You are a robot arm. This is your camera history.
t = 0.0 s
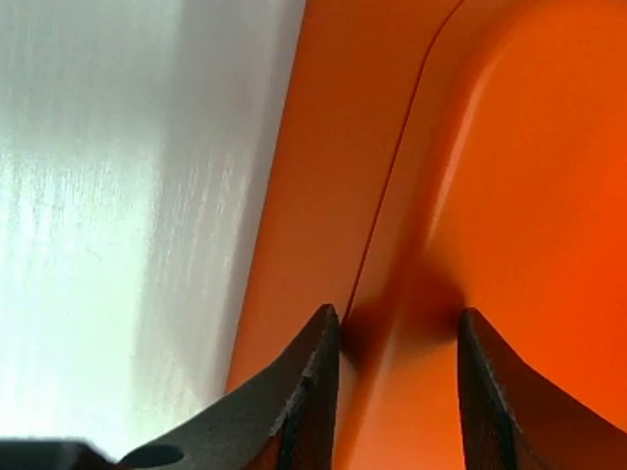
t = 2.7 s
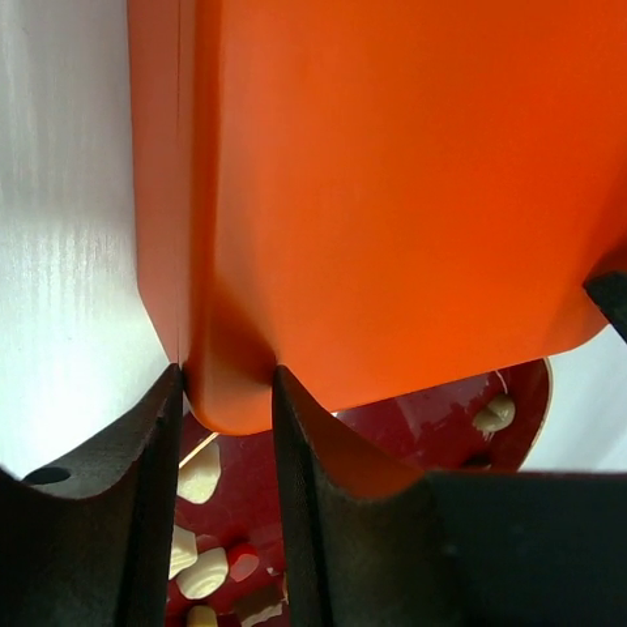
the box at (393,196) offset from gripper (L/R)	0.041 m right
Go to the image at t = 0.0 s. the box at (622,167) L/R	right
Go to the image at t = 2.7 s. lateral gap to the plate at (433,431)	0.133 m right
